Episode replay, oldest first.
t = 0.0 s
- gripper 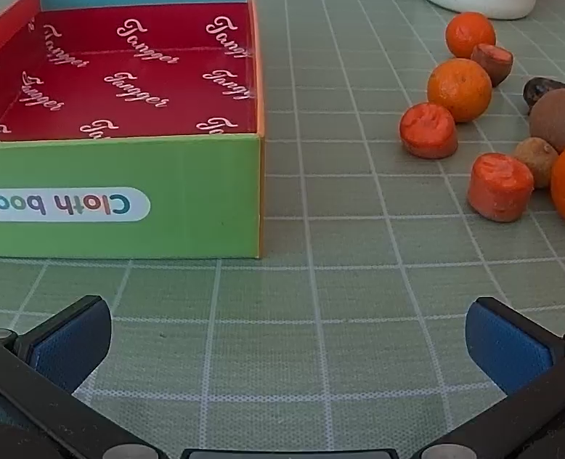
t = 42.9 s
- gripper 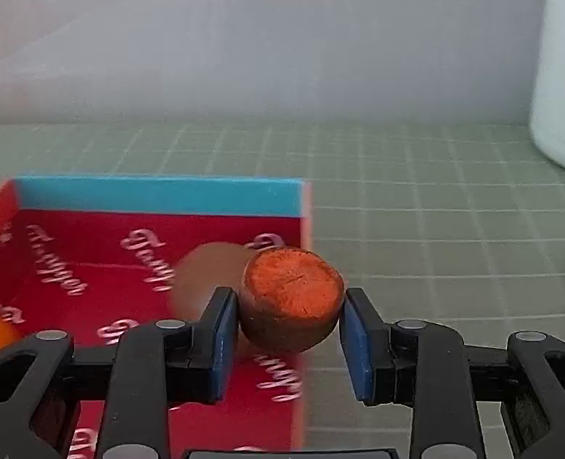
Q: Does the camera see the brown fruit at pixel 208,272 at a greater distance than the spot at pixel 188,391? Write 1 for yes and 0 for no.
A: 1
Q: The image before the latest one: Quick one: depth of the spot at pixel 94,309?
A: 12.3 cm
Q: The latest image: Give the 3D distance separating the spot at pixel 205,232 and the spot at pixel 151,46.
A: 26.5 cm
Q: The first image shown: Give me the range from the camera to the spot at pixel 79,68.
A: 35.9 cm
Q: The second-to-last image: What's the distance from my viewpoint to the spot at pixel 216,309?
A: 19.5 cm
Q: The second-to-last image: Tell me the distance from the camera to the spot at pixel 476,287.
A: 20.4 cm
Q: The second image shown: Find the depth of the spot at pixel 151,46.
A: 46.9 cm
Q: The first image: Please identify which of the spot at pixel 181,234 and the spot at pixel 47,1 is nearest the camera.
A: The spot at pixel 181,234
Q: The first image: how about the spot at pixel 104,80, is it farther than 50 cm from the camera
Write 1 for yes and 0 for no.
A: 0
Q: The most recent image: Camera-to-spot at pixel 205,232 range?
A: 28.1 cm
